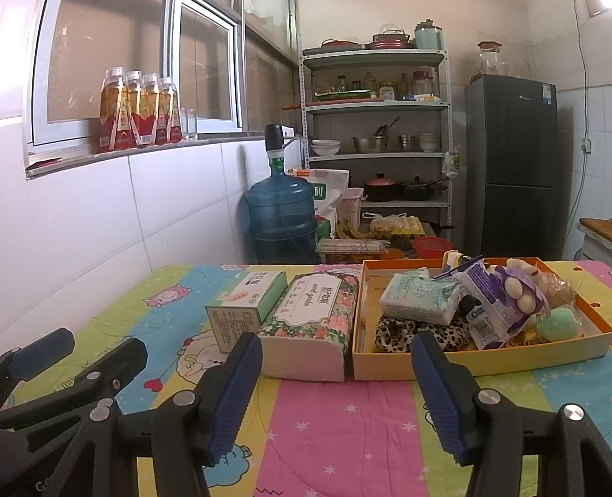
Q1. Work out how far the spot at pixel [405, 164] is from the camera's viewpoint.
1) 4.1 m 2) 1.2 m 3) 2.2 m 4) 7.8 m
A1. 3)

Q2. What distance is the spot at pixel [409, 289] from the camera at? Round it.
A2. 0.3 m

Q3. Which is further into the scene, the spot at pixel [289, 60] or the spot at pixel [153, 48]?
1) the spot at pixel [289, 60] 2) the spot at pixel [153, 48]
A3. 1)

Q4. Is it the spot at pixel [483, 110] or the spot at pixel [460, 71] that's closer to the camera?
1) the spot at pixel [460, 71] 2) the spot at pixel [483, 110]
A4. 2)

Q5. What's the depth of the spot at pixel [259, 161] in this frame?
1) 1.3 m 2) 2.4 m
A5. 1)

